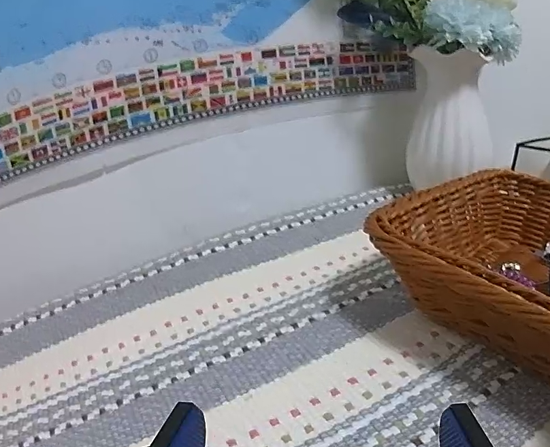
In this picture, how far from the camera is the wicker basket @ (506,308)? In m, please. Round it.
Approximately 0.17 metres.
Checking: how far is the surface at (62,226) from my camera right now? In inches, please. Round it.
Approximately 14 inches.
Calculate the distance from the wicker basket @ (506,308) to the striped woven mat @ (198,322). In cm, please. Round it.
Approximately 21 centimetres.
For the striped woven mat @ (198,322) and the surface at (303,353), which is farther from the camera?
The striped woven mat @ (198,322).
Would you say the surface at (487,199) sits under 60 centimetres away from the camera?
Yes.
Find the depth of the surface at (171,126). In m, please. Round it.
Approximately 0.37 metres.
